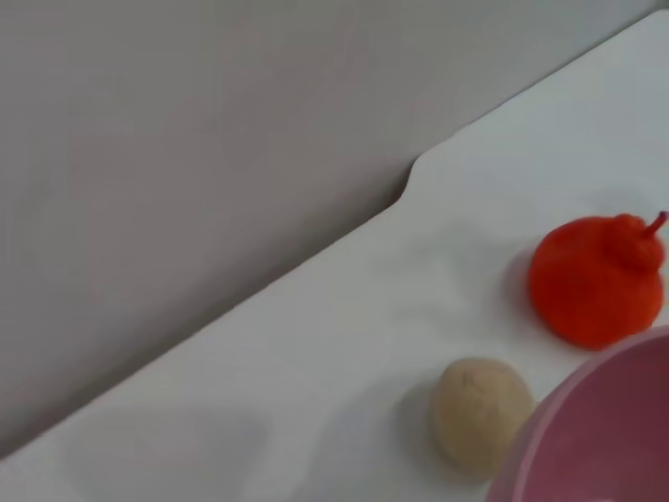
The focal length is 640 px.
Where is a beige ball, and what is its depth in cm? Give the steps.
Location: (482, 402)
Opposite edges: (449, 456), (504, 364)
Size in pixels = sqrt((504 - 449)**2 + (456 - 364)**2) = 107 px
Actual size ~ 5.9 cm
Distance from the camera = focal length * actual size / size in pixels = 640 * 5.9 / 107 = 35.3 cm
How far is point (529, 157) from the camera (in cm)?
52.0
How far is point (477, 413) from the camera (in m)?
0.334
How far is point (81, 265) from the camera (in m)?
0.325
